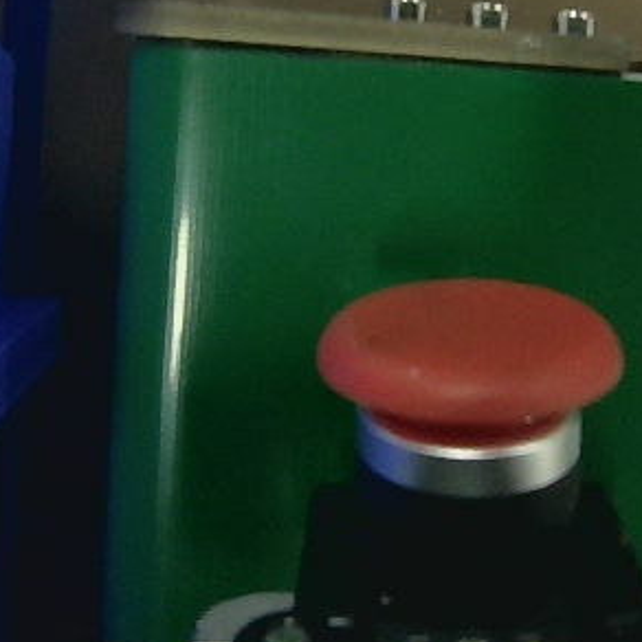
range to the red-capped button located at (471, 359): 5 inches
